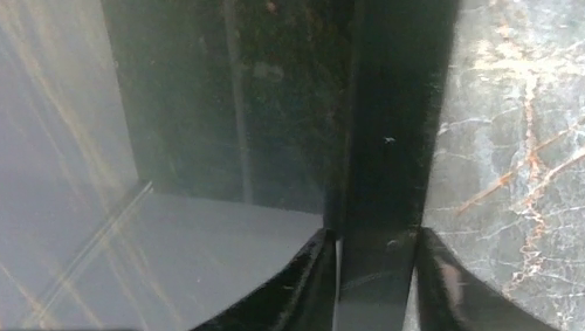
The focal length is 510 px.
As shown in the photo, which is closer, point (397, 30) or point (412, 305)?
point (397, 30)

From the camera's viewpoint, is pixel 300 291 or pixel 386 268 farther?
pixel 386 268

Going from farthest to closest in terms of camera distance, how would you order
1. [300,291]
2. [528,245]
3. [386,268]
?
[528,245] → [386,268] → [300,291]

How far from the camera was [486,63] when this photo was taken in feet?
0.412

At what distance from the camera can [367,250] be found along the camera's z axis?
0.129 meters

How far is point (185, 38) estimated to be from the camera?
0.432 ft

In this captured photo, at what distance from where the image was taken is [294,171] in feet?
0.485

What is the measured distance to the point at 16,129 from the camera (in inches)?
6.07

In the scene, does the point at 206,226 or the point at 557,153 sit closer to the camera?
the point at 557,153

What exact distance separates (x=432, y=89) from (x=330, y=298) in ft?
0.184

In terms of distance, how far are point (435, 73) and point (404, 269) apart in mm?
54

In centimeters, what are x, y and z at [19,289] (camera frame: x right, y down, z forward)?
(-9.2, 4.3, 19.1)

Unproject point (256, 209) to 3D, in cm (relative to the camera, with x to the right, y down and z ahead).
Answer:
(-1.0, 1.4, 15.8)

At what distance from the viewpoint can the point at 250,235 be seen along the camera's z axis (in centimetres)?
16.4

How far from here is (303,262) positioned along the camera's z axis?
11.3cm

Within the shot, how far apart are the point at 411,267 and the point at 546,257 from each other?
0.058 m

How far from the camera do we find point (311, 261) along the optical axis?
0.113 metres

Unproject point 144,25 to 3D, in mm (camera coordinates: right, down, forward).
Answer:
(-35, -34, 131)

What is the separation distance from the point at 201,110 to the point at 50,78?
3.9 centimetres

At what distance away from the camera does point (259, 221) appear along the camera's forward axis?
0.525 ft

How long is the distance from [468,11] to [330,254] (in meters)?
0.069

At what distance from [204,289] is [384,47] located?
11.3 cm

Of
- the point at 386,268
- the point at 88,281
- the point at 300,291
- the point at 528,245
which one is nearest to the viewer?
the point at 300,291
